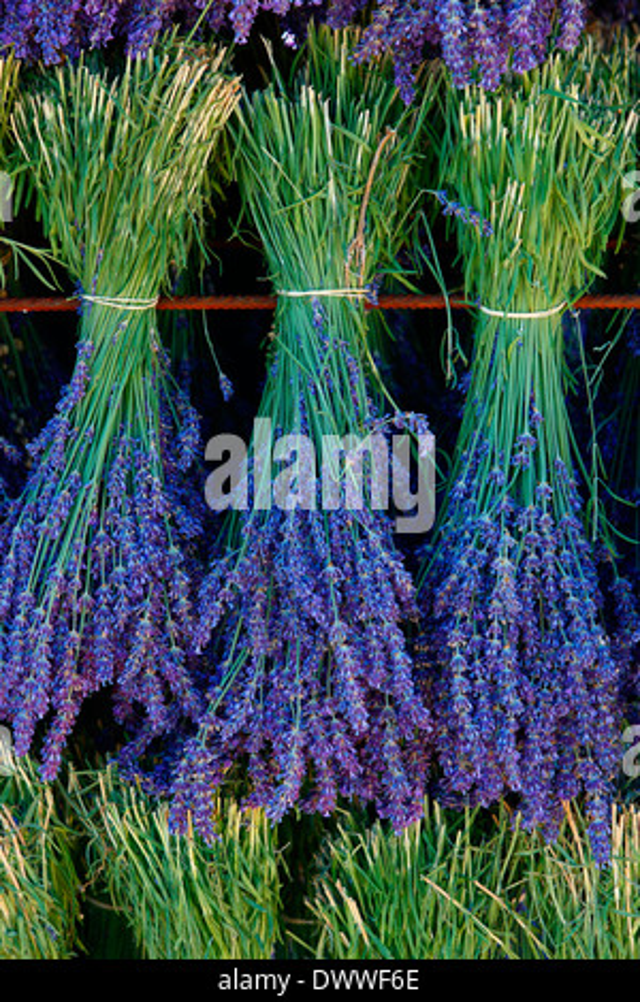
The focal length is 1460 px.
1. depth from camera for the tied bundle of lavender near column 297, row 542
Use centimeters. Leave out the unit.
74.2
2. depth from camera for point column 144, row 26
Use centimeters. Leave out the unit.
75.8
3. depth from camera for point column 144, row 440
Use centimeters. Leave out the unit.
78.6
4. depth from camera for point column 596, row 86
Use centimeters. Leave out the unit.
77.7
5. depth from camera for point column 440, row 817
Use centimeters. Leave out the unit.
79.3
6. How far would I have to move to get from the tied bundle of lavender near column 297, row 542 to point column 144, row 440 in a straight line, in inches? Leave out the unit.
4.3
